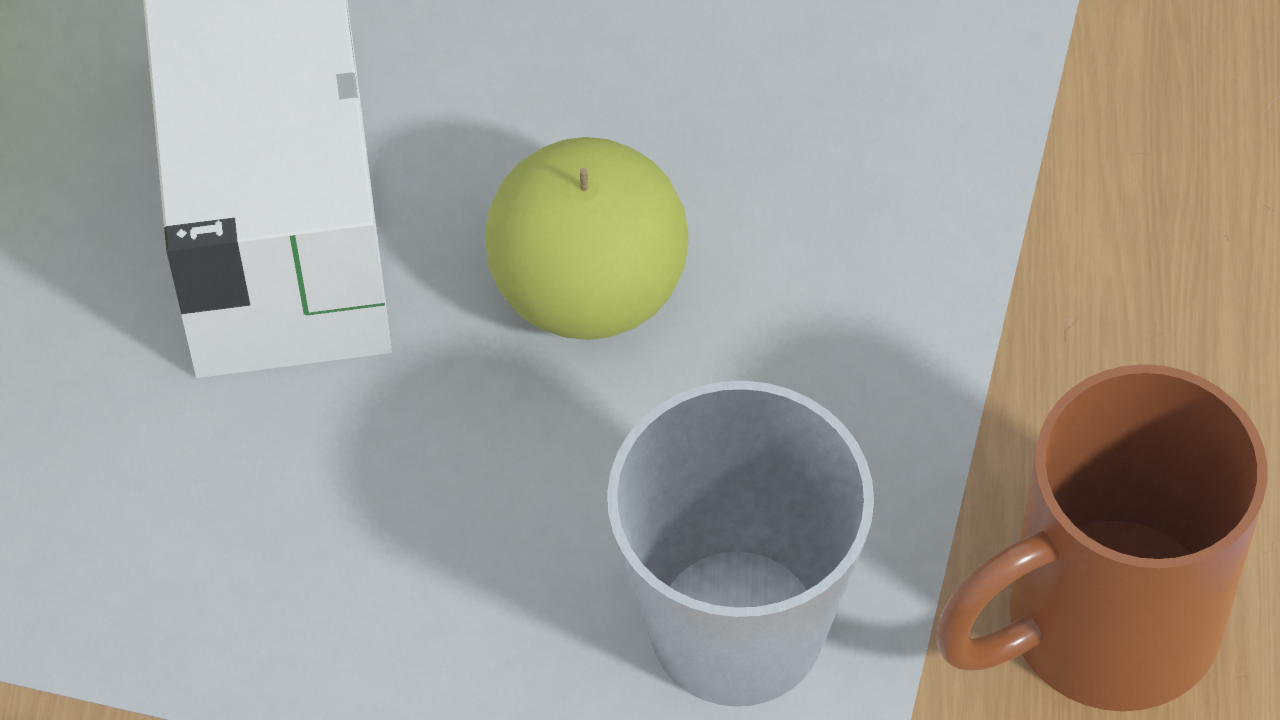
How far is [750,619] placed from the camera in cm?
107.4

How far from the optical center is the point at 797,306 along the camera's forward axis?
1.23 m

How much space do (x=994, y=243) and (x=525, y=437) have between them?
17.5 centimetres

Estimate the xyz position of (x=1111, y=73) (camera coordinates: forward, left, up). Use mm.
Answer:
(1274, -165, 100)

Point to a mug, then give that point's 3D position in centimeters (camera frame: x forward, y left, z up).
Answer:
(1132,497), at (116.7, -15.8, -4.4)

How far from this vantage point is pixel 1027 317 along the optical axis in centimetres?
122.6

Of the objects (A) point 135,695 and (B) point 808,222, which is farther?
(B) point 808,222

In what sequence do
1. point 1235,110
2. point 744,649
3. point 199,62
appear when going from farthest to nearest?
point 1235,110, point 199,62, point 744,649

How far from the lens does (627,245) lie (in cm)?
117.6

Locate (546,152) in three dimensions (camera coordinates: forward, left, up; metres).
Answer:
(1.194, 0.031, 0.068)

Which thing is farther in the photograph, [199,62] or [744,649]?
[199,62]

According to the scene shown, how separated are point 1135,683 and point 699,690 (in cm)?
13.6

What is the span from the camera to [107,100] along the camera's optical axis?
1.27 metres

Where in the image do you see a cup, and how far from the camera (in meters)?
(739, 534), 1.170 meters

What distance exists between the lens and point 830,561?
3.740 ft

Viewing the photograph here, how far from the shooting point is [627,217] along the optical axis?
1.18 m

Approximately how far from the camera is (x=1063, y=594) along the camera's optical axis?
3.620 ft

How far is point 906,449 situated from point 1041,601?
98 millimetres

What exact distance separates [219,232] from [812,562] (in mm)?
215
